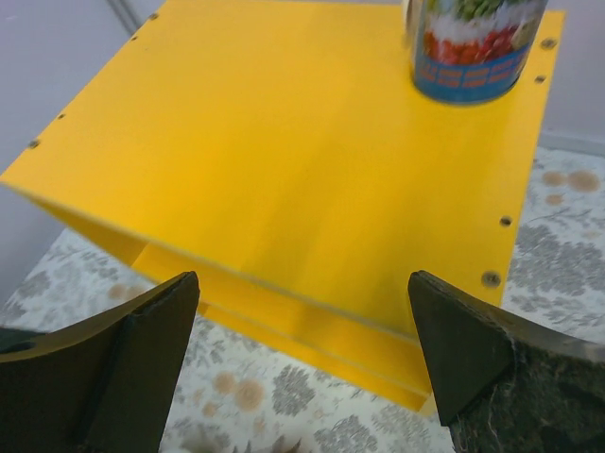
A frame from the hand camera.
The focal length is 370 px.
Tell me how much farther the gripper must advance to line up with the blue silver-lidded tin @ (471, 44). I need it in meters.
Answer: Something like 0.108 meters.
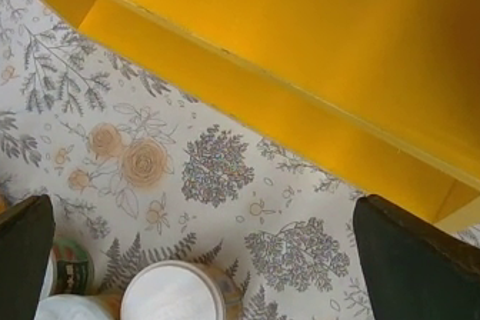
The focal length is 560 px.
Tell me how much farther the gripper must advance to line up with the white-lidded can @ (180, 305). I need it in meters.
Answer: Something like 0.057 meters.
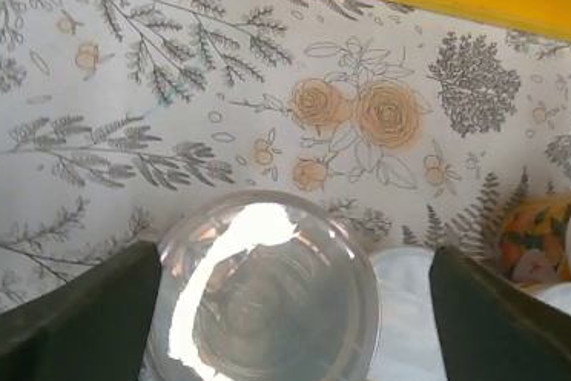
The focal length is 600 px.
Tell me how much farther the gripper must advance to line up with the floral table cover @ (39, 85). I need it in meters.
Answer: Something like 0.142 meters.
